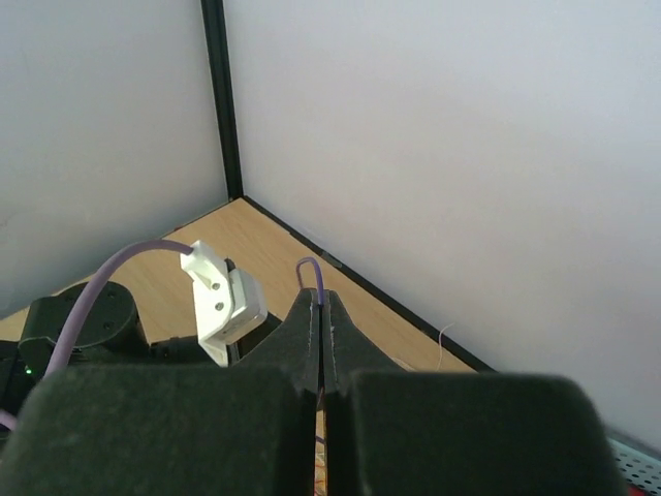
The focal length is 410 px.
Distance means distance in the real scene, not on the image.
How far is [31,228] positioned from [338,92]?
0.588 metres

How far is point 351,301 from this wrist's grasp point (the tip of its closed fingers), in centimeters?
63.3

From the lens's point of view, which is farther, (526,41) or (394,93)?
(394,93)

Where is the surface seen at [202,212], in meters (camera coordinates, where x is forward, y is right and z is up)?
(0.990, -0.318, 0.093)

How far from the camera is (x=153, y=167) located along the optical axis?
0.831 meters

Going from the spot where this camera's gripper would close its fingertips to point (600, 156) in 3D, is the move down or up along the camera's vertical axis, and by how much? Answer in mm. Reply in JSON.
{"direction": "up", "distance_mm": 118}

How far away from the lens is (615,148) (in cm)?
41.4

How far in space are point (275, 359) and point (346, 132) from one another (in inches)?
24.82

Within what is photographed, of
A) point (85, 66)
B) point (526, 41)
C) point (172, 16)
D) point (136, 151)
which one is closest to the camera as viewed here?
point (526, 41)

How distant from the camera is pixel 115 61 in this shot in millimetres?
680

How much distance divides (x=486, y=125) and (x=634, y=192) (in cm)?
17.5

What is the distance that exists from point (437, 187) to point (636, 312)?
0.294m

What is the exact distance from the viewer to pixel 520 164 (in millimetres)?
493

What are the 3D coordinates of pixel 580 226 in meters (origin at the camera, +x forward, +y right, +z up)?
(0.480, 0.296, 0.028)

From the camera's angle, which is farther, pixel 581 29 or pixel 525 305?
pixel 525 305

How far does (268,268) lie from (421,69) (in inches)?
18.83

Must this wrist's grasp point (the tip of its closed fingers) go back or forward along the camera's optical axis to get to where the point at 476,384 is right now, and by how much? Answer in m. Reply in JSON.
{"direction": "back", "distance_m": 0.115}

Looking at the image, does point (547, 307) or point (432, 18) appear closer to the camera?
point (432, 18)

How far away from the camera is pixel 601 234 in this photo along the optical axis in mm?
467

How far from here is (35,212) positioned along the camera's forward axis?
0.705 metres

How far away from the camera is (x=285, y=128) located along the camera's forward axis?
0.781m

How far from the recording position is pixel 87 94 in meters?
0.673

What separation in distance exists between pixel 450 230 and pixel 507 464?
0.619 m

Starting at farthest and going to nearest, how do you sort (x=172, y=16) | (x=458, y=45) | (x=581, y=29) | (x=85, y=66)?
(x=172, y=16) > (x=85, y=66) > (x=458, y=45) > (x=581, y=29)

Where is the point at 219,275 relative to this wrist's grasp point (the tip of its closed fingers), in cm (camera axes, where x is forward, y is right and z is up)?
(14.3, -7.6, 0.0)

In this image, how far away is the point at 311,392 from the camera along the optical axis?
0.067 m

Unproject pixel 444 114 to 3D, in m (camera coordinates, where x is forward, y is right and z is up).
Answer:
(0.530, 0.146, 0.179)
